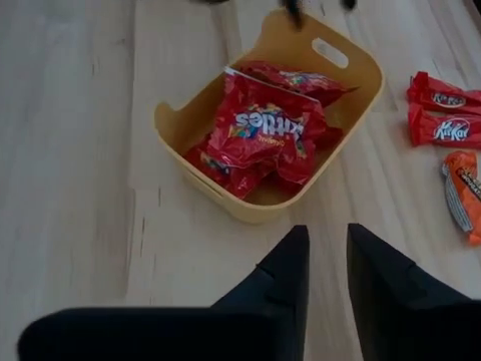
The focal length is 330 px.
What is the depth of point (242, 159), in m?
0.203
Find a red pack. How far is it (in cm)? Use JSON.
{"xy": [458, 130], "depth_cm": 28.9}
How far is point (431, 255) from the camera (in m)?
0.248
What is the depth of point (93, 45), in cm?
27.3
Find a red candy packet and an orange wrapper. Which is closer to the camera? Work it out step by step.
Red candy packet: at (313, 84), depth ~ 22.6 cm
Orange wrapper: at (467, 194), depth ~ 25.6 cm
Comparison: 22.6 < 25.6
Closer: red candy packet
